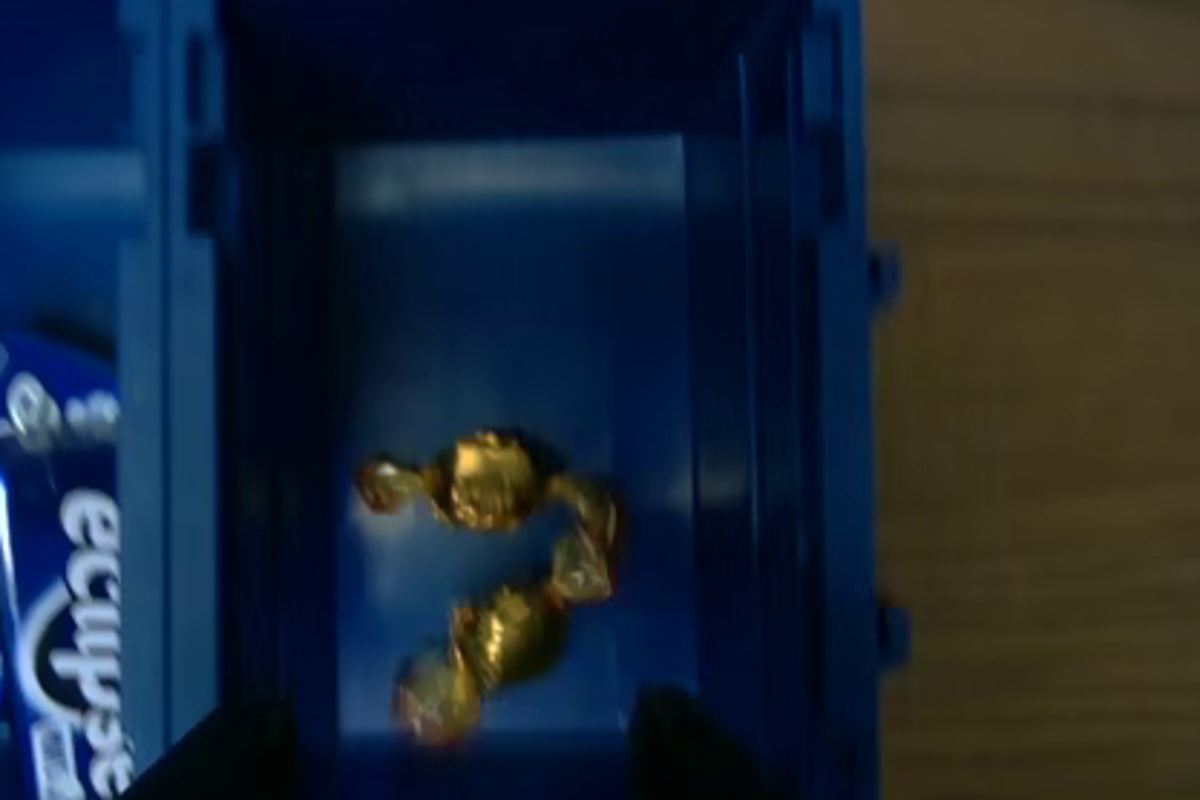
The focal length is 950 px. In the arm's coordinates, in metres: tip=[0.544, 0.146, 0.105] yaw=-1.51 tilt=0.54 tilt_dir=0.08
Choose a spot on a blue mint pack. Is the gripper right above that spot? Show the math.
Blue mint pack: pixel (41, 479)
Where the gripper would land: (485, 556)
Error right in the image ≈ -0.082 m
Error up in the image ≈ 0.017 m
Image right, in the arm's axes = (cos(yaw), sin(yaw)) = (cos(-1.51), sin(-1.51)) = (0.061, -0.998)
Image up, in the arm's axes = (-sin(yaw), cos(yaw)) = (0.998, 0.061)
Move = error right * image right + error up * image up = -0.082 * (0.061, -0.998) + 0.017 * (0.998, 0.061) = (0.012, 0.083) m
New position = tip + move = (0.544, 0.146) + (0.012, 0.083) = (0.556, 0.229) m
Length of the move = sqrt(0.012^2 + 0.083^2) = 0.084 m
Lined up (within 0.02 m)? 0.084 >= 0.02, so no
